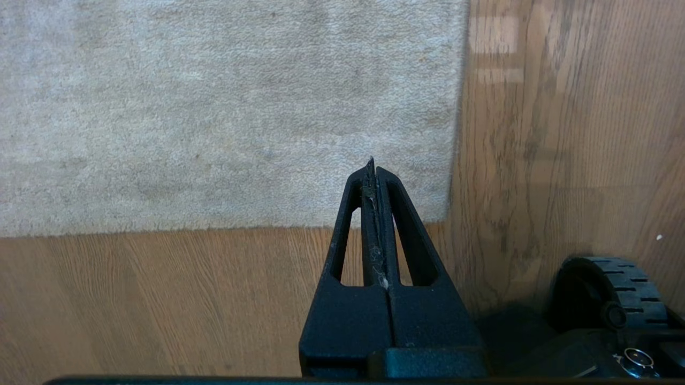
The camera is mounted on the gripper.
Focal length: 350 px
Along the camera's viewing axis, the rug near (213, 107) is 0.44 metres out.
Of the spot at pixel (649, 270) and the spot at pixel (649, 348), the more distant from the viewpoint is the spot at pixel (649, 270).
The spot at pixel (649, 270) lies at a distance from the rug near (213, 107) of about 0.68 metres.
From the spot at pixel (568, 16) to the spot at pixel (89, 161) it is 0.64 metres.
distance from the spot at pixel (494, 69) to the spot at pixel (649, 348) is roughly 0.34 metres
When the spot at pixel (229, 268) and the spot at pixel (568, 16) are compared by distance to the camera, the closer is the spot at pixel (568, 16).
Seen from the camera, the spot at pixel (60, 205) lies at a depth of 0.52 metres.
